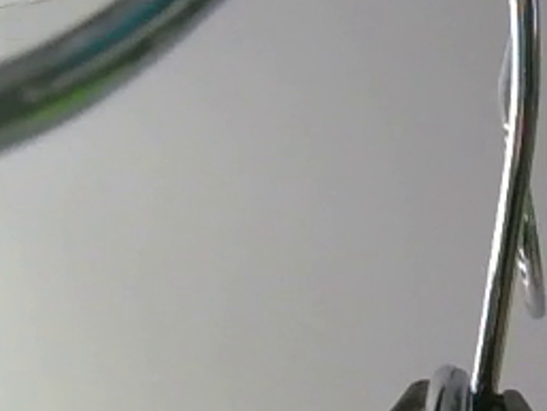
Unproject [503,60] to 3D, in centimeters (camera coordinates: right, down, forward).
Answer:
(14.8, -9.4, 58.7)

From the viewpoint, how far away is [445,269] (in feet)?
1.79

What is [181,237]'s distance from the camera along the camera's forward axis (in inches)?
25.07

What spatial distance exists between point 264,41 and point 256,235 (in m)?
0.14

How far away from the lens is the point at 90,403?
2.020 feet

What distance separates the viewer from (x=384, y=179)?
589 mm

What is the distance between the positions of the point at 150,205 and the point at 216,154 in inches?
2.22

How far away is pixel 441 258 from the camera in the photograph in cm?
55.0

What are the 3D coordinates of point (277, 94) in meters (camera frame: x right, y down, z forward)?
(0.006, -0.074, 0.650)

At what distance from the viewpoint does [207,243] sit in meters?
0.63

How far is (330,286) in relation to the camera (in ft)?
1.89

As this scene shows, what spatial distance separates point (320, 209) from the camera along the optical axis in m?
0.60

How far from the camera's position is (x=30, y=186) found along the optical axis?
70.5 cm

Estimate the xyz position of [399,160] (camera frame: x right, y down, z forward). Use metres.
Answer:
(0.081, -0.029, 0.590)
